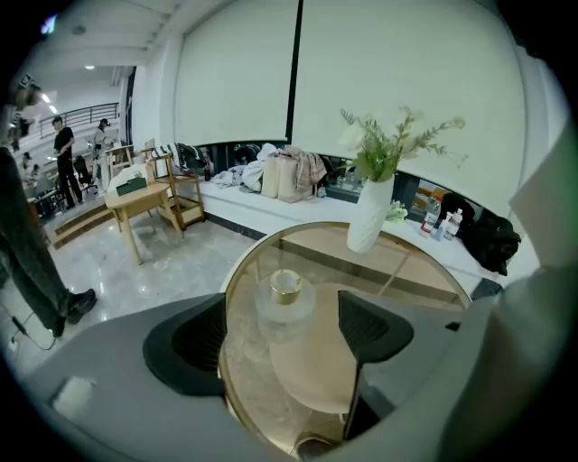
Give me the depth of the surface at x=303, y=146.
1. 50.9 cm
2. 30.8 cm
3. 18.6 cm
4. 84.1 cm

4

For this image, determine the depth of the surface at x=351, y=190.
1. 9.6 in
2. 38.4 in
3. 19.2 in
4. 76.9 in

2

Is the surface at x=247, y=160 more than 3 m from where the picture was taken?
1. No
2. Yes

1

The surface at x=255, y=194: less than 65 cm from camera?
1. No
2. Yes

1

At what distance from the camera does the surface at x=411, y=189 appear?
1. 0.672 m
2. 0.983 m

1

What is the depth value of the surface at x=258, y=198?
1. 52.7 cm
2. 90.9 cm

2

